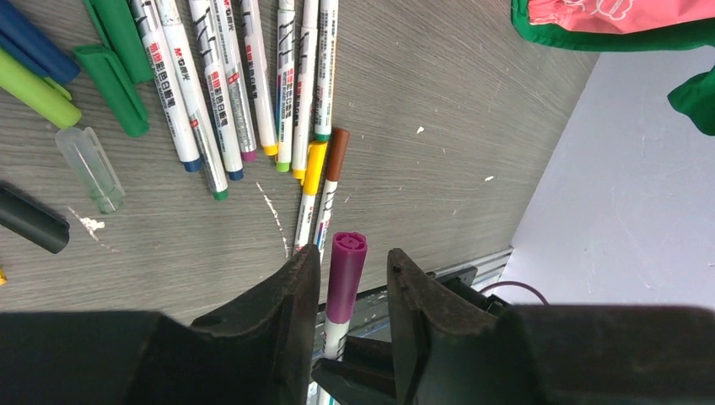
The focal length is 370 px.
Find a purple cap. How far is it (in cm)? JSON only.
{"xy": [348, 256], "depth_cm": 12.3}
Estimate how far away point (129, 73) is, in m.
0.163
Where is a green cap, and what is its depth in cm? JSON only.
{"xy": [98, 58], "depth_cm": 15.0}
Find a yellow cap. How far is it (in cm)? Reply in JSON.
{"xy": [319, 147], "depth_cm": 26.1}
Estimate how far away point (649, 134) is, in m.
0.657
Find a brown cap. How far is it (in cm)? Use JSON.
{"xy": [341, 135], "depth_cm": 27.5}
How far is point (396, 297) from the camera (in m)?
0.086
